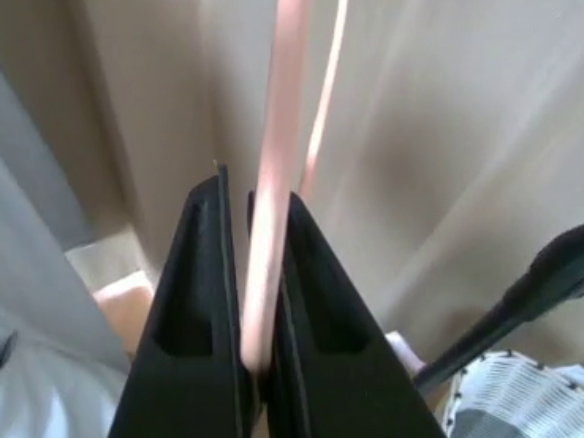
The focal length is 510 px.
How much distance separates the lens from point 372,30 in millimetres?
561

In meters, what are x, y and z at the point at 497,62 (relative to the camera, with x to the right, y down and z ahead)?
(0.211, -0.163, 0.575)

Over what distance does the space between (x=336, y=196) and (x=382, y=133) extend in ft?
0.534

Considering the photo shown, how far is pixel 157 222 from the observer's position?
0.884m

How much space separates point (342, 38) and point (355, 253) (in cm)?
45.2

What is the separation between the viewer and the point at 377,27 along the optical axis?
559mm

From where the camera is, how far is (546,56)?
55.9 centimetres

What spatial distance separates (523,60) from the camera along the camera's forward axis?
569mm

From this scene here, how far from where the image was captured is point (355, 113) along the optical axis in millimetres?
668

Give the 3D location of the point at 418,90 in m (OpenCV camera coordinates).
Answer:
(0.141, -0.146, 0.618)

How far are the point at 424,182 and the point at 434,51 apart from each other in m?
0.223

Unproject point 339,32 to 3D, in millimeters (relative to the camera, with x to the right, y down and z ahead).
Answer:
(48, -197, 558)

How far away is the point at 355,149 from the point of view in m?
0.725

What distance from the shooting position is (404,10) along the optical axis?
536 mm

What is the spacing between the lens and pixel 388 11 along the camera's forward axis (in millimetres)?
539
